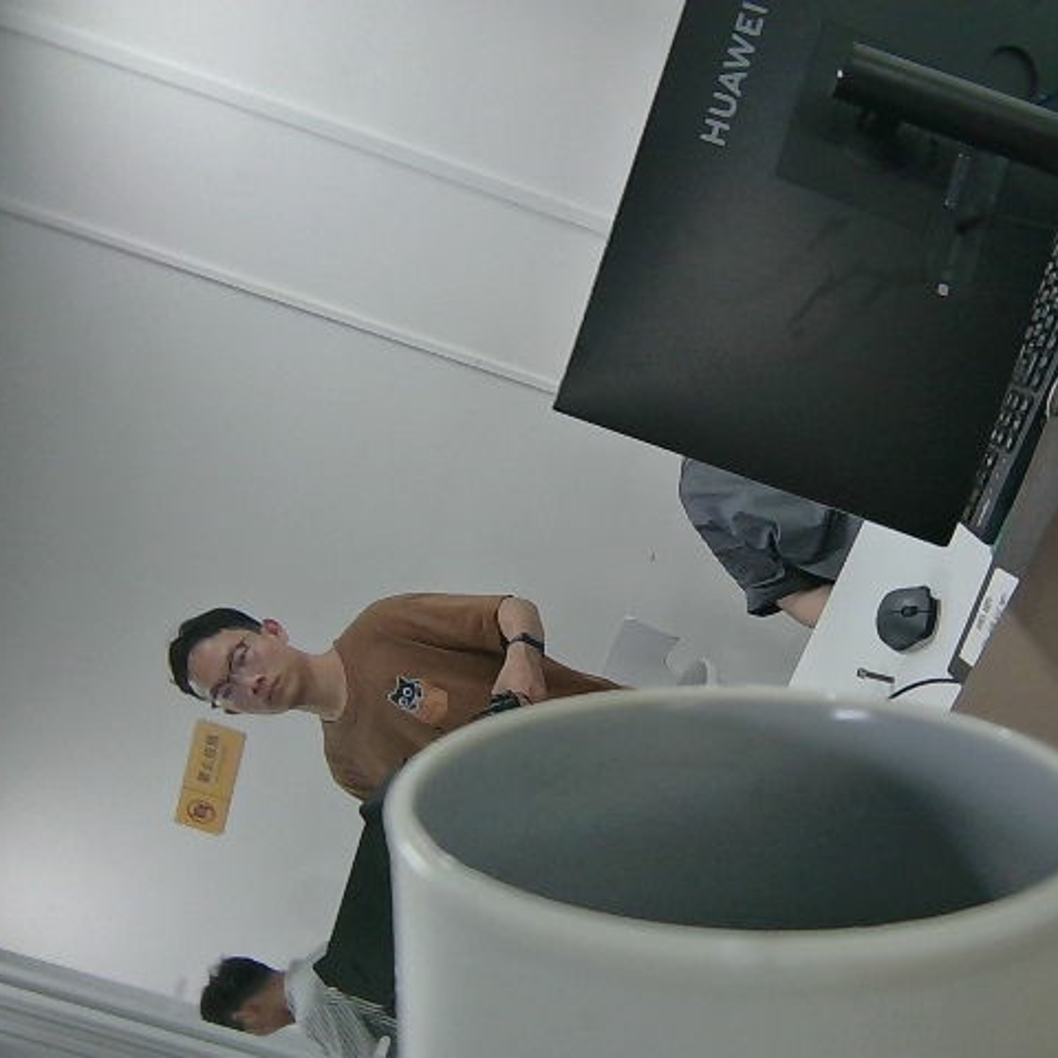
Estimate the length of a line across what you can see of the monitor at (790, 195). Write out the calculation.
Actual size ≈ 31.1 cm
Edges: (640, 146), (1041, 277)
Apparent size = √((1041 - 640)² + (277 - 146)²) = 422 px
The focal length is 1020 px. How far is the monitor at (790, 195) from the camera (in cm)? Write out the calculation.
Distance from the camera = focal length · actual size / apparent size = 1020 · 31.1 / 422 = 75.2 cm
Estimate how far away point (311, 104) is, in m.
2.390
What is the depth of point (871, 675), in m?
1.188
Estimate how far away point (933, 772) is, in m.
0.148
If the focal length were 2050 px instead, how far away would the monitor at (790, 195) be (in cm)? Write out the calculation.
Distance from the camera = focal length · actual size / apparent size = 2050 · 31.1 / 422 = 151.1 cm
